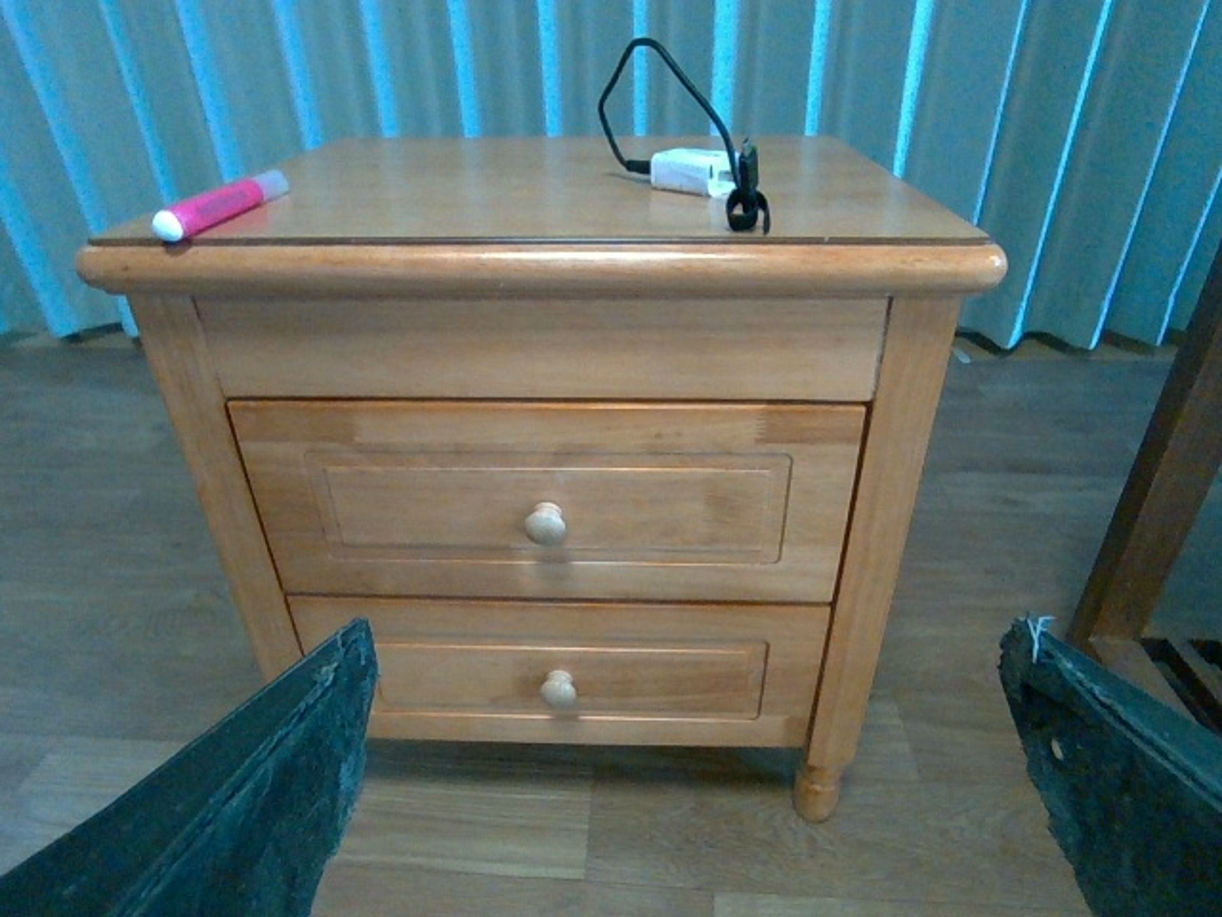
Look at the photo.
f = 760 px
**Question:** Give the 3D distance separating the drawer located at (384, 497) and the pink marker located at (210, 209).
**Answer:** roughly 18.9cm

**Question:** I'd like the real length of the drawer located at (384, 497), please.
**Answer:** roughly 36.8cm

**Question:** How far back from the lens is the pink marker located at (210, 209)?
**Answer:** roughly 41.7cm

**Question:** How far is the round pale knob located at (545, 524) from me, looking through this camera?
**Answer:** roughly 45.9cm

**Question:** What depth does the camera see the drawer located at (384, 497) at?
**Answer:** roughly 47.1cm

